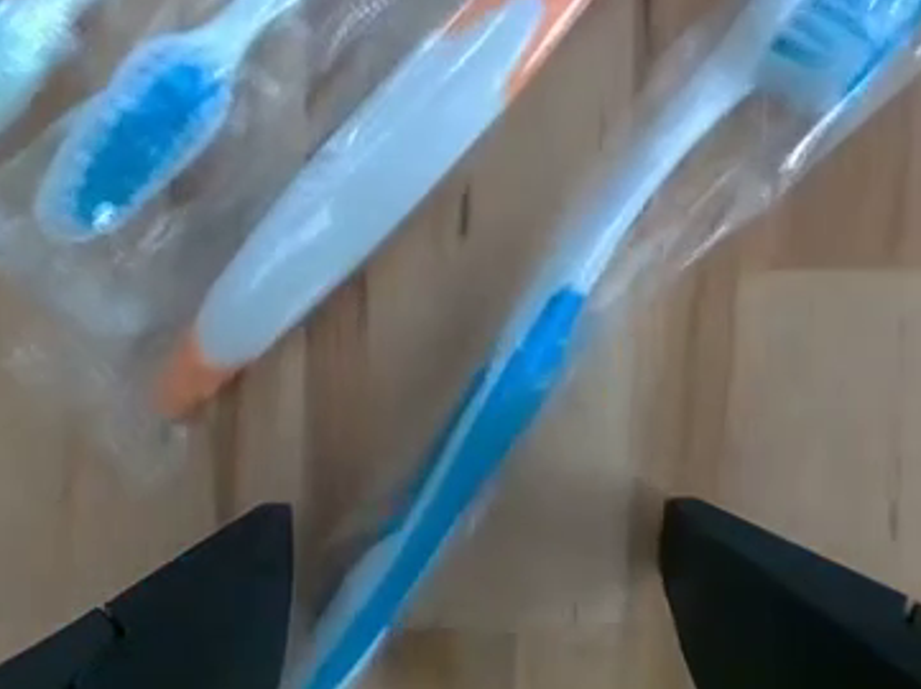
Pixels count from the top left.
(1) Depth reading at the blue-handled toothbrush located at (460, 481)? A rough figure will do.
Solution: approximately 11 centimetres
